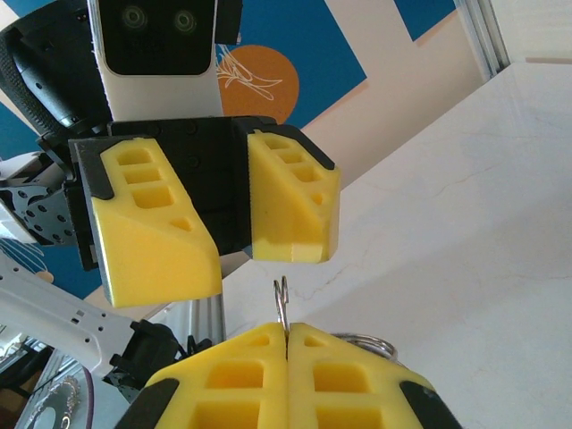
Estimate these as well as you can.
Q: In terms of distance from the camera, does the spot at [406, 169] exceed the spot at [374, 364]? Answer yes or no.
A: Yes
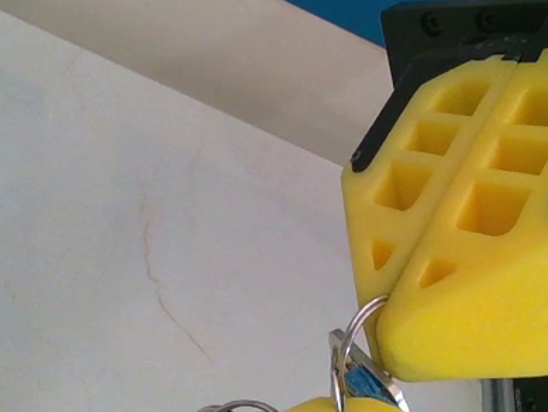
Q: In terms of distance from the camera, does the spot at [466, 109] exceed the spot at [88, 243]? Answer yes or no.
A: No
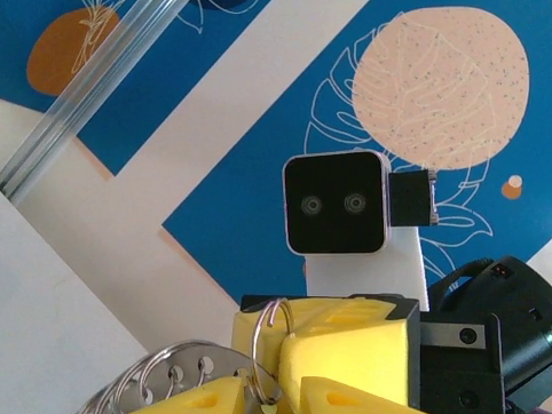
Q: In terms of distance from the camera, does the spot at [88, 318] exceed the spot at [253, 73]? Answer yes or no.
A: No
